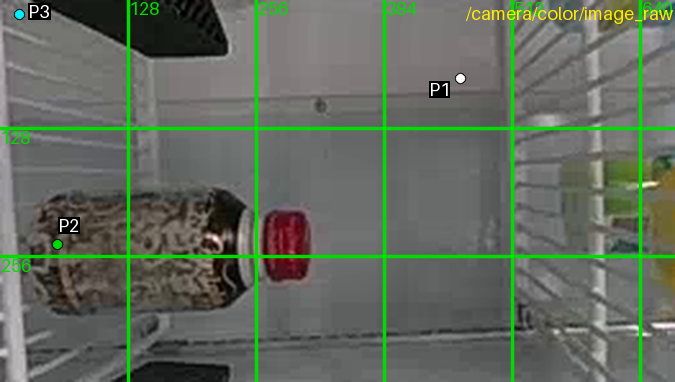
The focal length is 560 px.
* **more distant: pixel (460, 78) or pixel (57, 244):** pixel (460, 78)
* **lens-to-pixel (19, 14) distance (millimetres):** 411
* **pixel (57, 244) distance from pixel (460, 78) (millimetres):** 295
